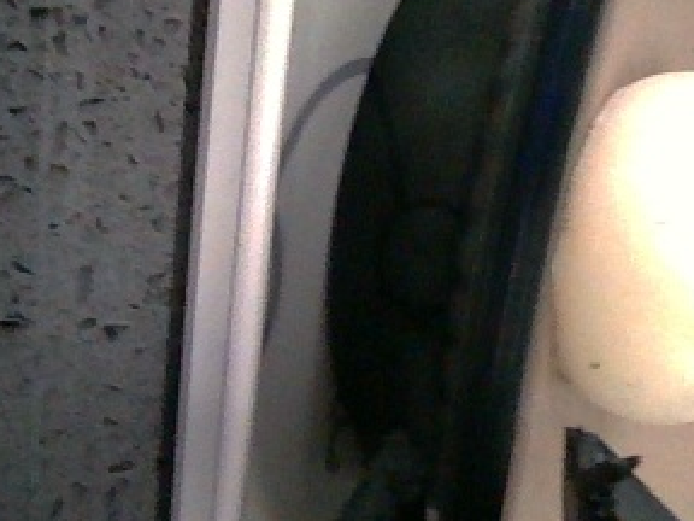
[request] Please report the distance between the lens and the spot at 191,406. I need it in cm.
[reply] 11.1 cm
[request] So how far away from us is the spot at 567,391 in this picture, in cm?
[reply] 15.3 cm
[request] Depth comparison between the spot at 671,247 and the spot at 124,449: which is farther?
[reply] the spot at 671,247
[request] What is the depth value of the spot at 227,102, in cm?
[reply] 10.6 cm
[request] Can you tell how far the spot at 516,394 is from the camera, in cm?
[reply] 7.3 cm
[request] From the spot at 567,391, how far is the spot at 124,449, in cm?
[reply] 7.2 cm
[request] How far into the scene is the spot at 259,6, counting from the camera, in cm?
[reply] 10.4 cm
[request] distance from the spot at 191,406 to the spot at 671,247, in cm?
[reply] 7.1 cm
